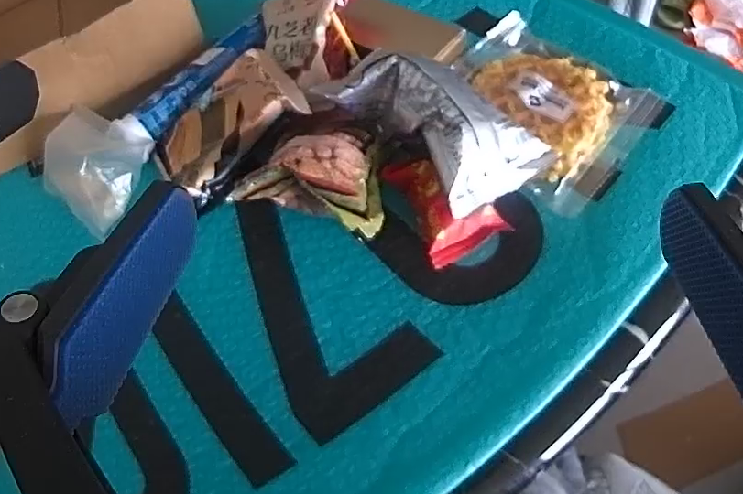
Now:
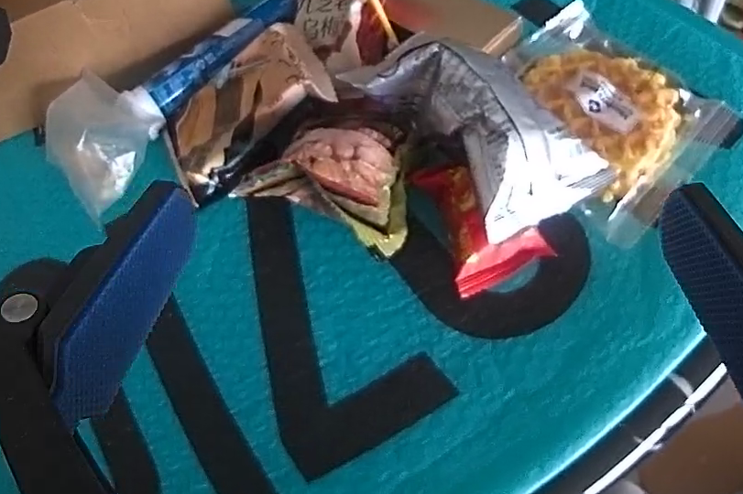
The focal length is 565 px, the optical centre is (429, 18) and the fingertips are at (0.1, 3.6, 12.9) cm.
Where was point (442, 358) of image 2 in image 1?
[424, 325]
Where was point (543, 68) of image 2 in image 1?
[487, 72]
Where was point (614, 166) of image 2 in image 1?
[555, 149]
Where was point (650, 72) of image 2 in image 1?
[581, 68]
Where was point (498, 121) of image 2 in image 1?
[452, 115]
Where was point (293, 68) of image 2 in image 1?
[269, 87]
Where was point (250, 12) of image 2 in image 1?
[222, 42]
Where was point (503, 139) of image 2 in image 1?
[457, 131]
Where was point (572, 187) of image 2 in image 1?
[520, 169]
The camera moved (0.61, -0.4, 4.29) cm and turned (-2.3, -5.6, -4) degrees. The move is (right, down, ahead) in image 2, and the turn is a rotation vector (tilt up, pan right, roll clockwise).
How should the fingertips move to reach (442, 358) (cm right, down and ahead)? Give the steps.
Match in image 1: (424, 325)
Lens distortion: too large to triangulate
Depth by eye ≈ 20.2 cm
Right of the camera ≈ 0.5 cm
Down from the camera ≈ 14.0 cm
Offset = (right, down, depth) − fingertips = (0.5, 14.0, 20.2) − (0.1, 3.6, 12.9) = (0.4, 10.4, 7.3) cm
Would closing now pinch that exact spot? no
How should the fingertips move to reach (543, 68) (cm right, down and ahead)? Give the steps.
Match in image 1: (487, 72)
Lens distortion: too large to triangulate
Depth by eye ≈ 29.4 cm
Right of the camera ≈ 6.1 cm
Down from the camera ≈ 2.6 cm
Offset = (right, down, depth) − fingertips = (6.1, 2.6, 29.4) − (0.1, 3.6, 12.9) = (6.0, -1.0, 16.5) cm
Would closing now pinch that exact spot? no
